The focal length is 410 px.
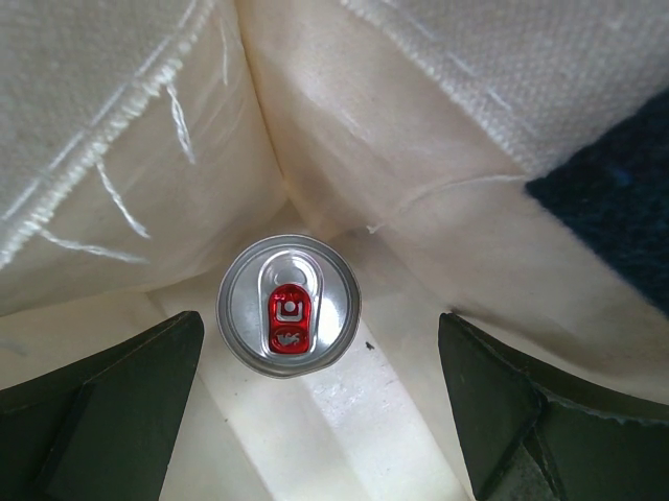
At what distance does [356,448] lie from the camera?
279mm

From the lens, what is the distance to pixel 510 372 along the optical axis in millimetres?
90

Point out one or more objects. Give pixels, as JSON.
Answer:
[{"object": "bag", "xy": [397, 125]}]

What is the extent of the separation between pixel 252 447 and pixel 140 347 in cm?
19.9

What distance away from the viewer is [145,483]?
105 mm

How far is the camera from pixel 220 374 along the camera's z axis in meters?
0.271

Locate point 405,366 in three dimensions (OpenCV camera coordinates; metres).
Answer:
(0.042, 0.075, 0.270)

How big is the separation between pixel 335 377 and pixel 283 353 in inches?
5.59

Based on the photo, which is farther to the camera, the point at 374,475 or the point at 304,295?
the point at 374,475

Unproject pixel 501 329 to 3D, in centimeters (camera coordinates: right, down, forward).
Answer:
(4.7, 2.2, 12.0)

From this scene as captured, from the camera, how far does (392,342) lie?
266mm

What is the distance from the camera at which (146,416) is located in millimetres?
105

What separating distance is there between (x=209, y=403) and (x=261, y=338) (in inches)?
6.12

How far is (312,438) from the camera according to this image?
0.277 meters

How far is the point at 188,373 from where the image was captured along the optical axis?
0.134m

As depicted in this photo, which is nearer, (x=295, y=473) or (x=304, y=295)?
(x=304, y=295)

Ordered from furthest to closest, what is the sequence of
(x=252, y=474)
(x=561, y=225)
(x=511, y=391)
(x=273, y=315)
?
(x=252, y=474) → (x=273, y=315) → (x=511, y=391) → (x=561, y=225)

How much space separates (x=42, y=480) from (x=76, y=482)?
0.033 feet
